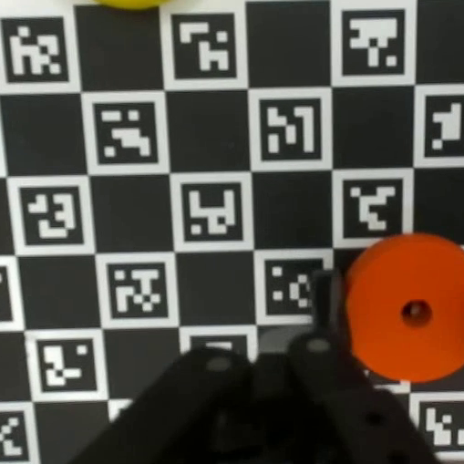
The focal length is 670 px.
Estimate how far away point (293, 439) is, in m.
0.119
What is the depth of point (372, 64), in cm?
15.9
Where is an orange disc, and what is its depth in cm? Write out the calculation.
Location: (417, 283)
Opposite edges: (418, 233), (418, 381)
Apparent size = 381 - 233 = 148 px
Physical size ≈ 3.6 cm
Distance = focal length × physical size / apparent size = 670 × 3.6 / 148 = 16.3 cm
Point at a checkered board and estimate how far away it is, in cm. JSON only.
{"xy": [44, 183], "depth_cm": 16.4}
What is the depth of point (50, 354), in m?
0.174
